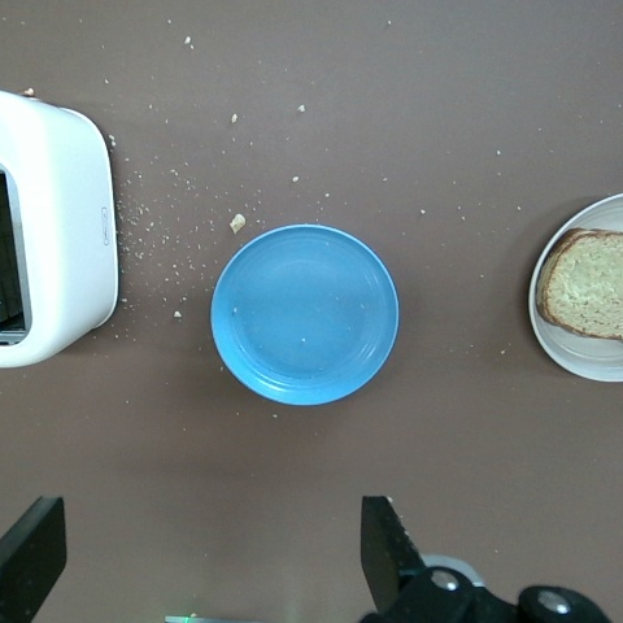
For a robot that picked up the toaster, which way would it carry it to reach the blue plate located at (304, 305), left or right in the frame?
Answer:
right
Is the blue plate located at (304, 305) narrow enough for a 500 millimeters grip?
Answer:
Yes.
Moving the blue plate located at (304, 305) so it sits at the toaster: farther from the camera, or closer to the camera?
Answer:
closer
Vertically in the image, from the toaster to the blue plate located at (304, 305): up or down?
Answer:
down
